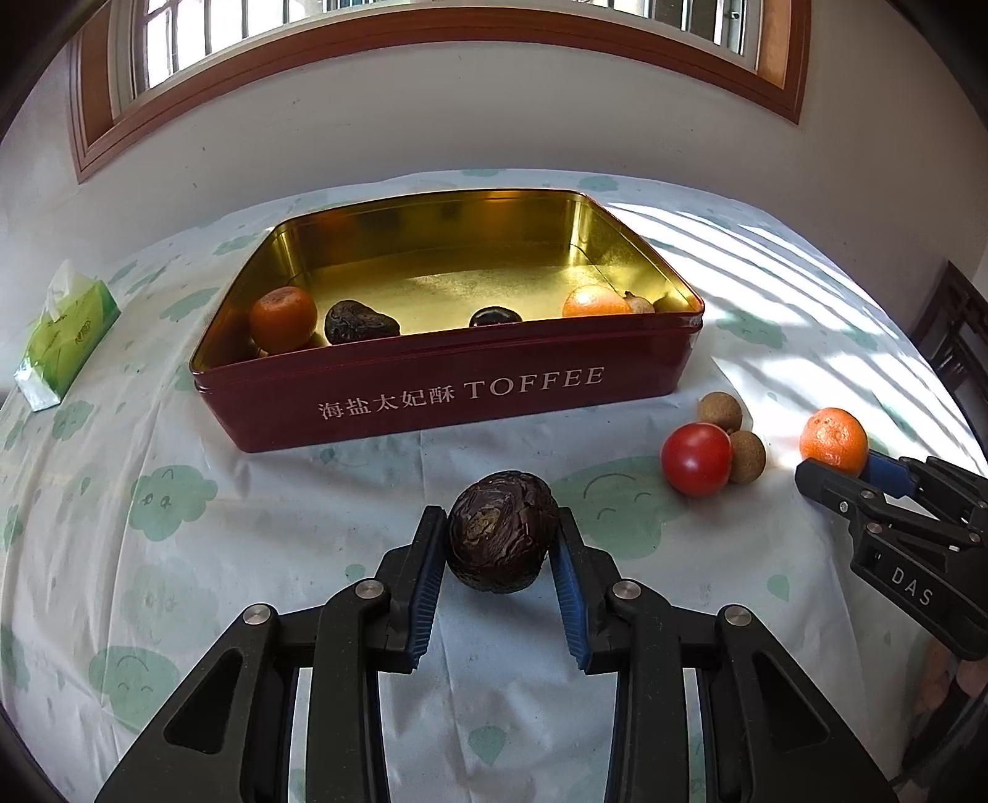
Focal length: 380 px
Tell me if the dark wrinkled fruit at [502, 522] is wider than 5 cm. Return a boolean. False
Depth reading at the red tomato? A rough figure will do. ~13 cm
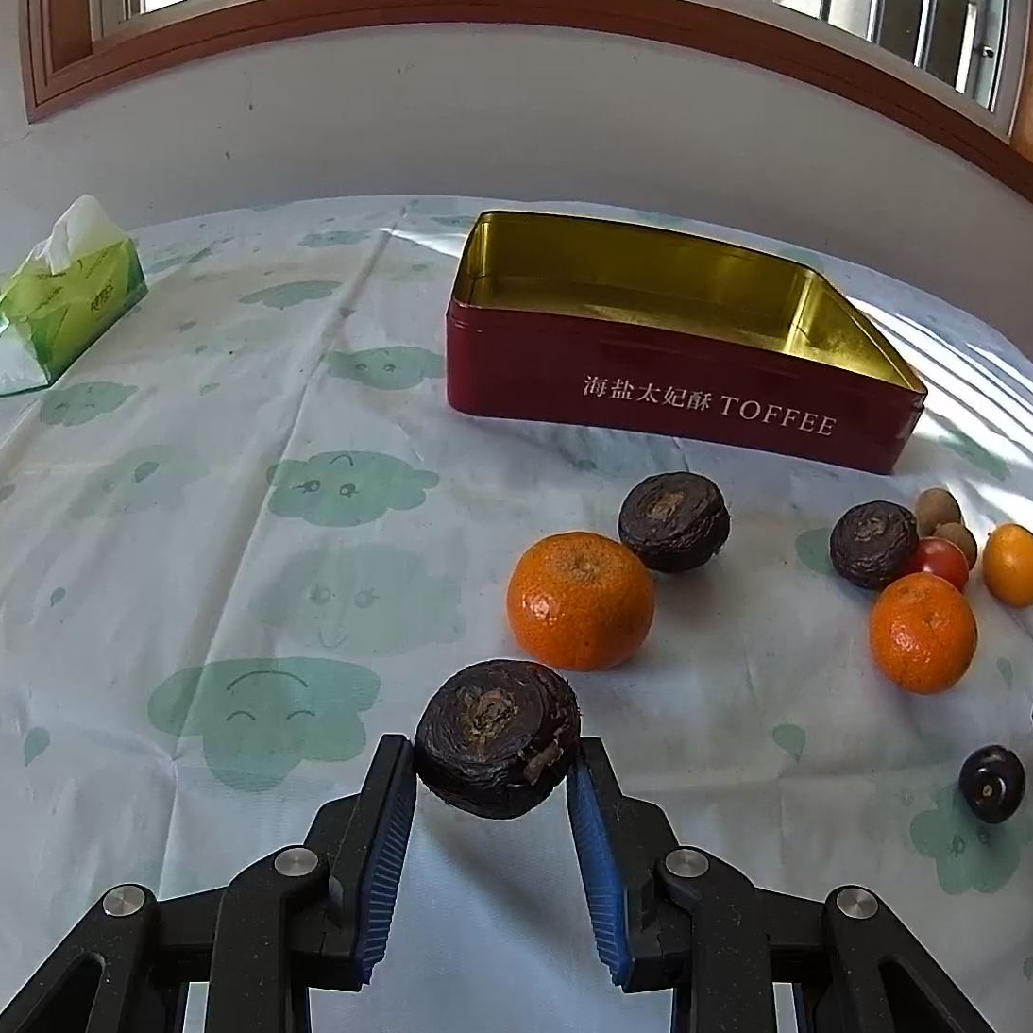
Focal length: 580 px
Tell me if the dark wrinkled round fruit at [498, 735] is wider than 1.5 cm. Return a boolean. True
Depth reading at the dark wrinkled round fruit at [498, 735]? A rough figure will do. ~11 cm
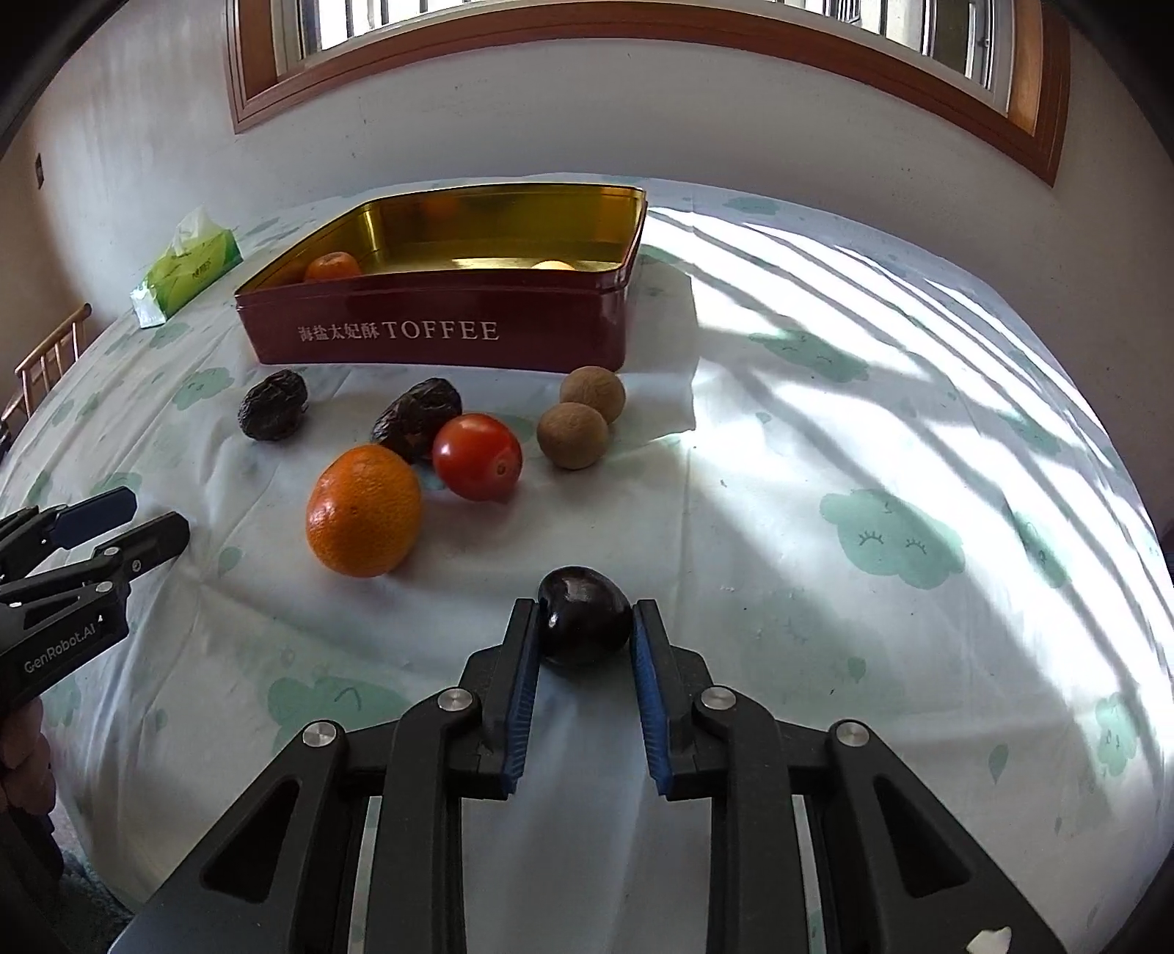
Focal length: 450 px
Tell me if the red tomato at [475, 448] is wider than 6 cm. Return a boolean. False
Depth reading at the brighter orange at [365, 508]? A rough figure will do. ~12 cm
